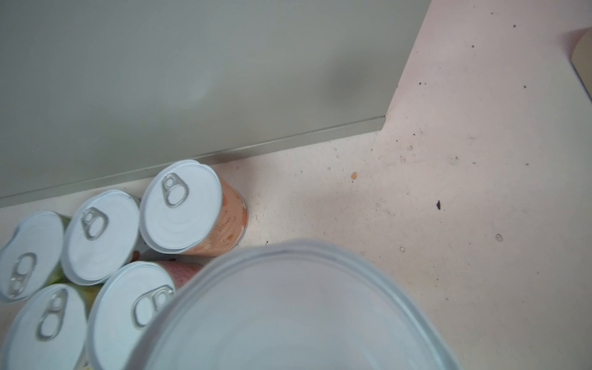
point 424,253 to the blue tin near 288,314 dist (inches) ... 6.3
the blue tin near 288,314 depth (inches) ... 3.1
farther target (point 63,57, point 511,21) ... point 511,21
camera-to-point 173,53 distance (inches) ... 5.0
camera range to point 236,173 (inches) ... 9.5
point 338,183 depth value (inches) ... 8.5
